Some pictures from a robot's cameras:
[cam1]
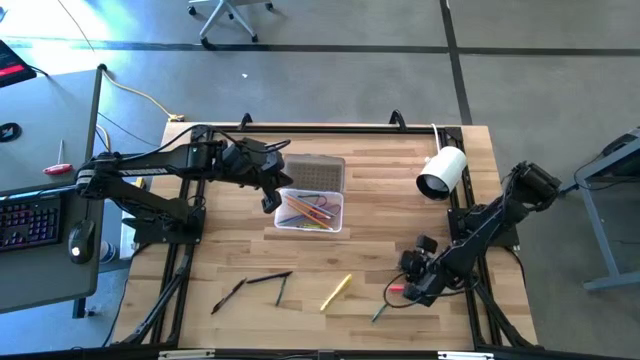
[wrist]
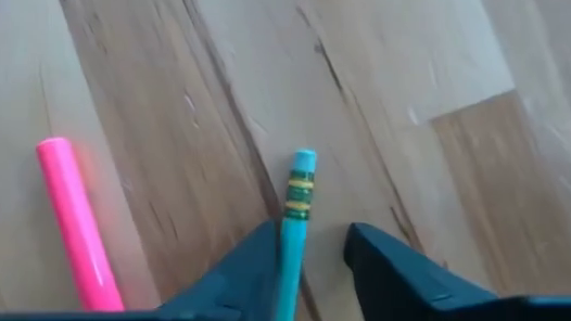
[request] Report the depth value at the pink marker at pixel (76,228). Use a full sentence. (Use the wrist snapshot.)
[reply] Seen from the camera, the pink marker at pixel (76,228) lies at a depth of 8.8 centimeters.
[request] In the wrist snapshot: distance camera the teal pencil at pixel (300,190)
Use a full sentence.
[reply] Seen from the camera, the teal pencil at pixel (300,190) lies at a depth of 9.5 centimeters.
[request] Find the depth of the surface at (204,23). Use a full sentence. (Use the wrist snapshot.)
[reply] The distance from the camera to the surface at (204,23) is 9.6 centimeters.
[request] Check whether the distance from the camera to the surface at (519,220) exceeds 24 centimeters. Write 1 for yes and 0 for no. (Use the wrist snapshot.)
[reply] 0
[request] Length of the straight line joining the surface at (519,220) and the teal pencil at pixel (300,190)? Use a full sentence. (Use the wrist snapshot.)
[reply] Going straight from the surface at (519,220) to the teal pencil at pixel (300,190) covers 6.5 centimeters.
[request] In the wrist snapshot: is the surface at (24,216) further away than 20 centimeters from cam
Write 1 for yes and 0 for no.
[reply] 0
